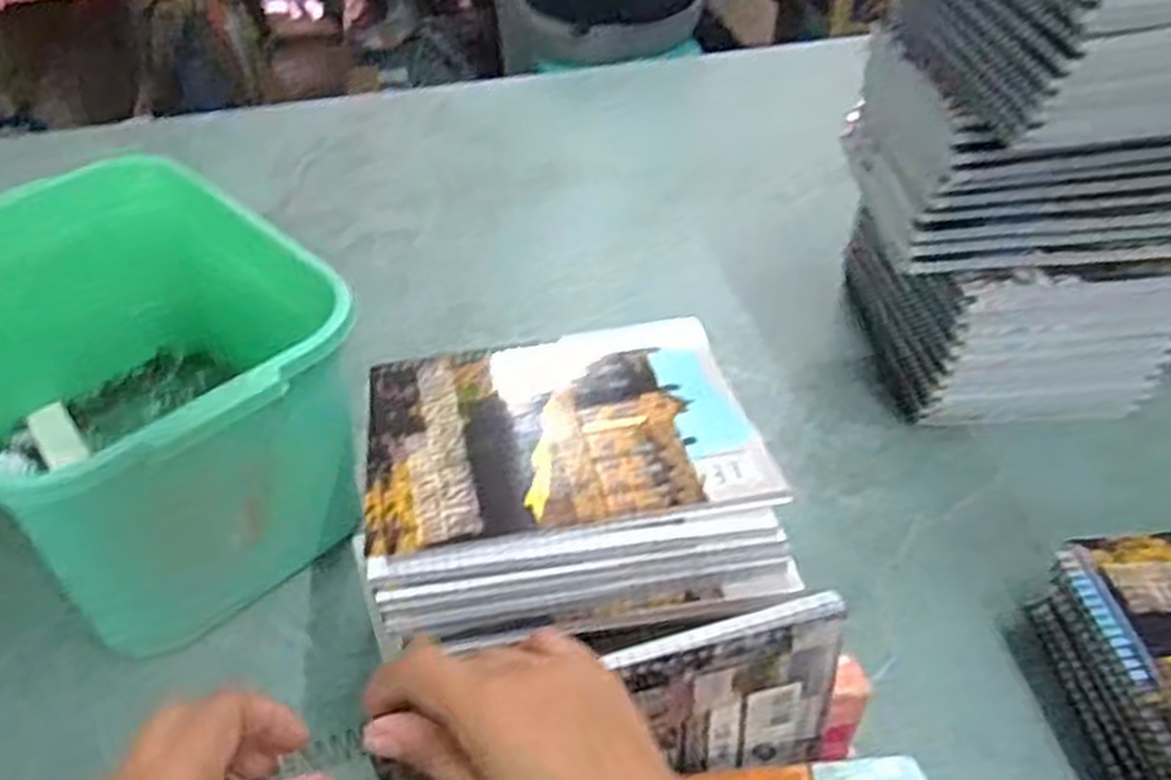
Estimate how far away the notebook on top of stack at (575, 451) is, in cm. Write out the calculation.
Endpoints: (364, 514), (770, 454)
Physical span: about 22.2 cm
Span in pixels = sqrt((770 - 364)^2 + (514 - 454)^2) = 410 px
Focal length: about 930 px
Depth = focal length * physical span / span in pixels = 930 * 22.2 / 410 = 50.4 cm
